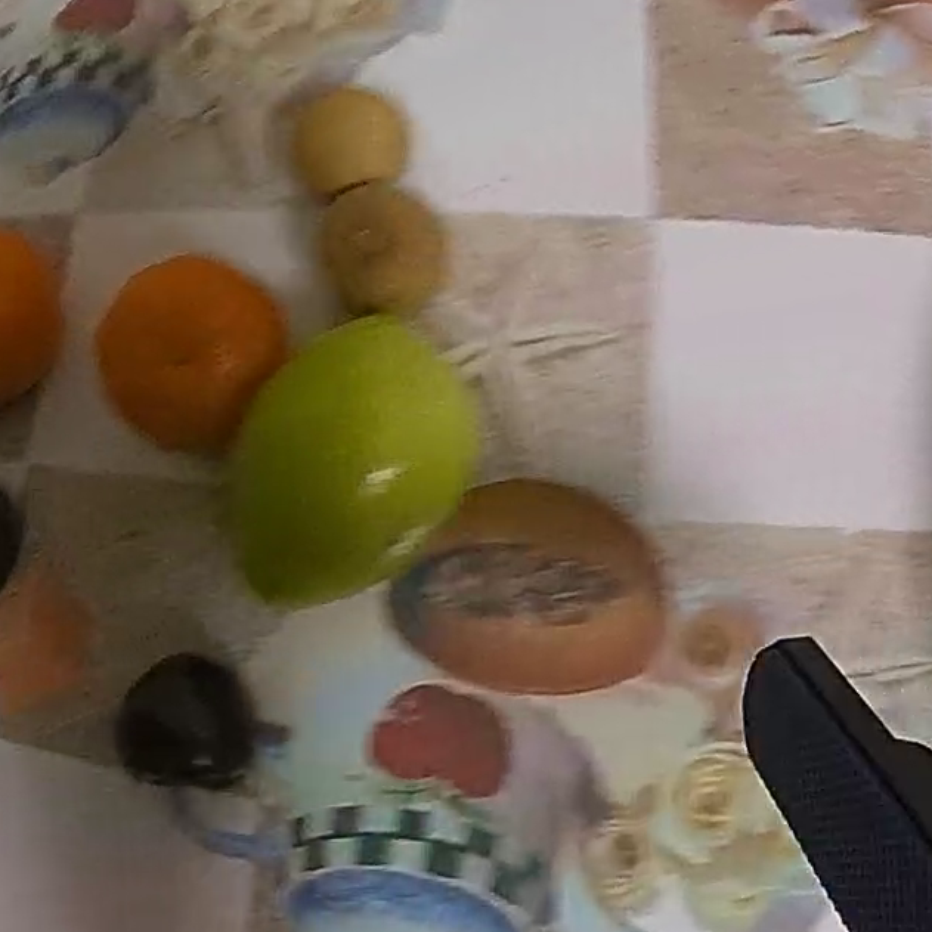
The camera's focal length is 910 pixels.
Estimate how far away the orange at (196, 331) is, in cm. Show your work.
Actual size ~ 3.5 cm
Opposite edges: (134, 427), (237, 270)
Size in pixels = sqrt((237 - 134)**2 + (427 - 270)**2) = 188 px
Distance from the camera = focal length * actual size / size in pixels = 910 * 3.5 / 188 = 16.9 cm
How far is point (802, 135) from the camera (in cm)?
17.5
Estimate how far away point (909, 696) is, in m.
0.140
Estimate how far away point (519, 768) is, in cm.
15.3
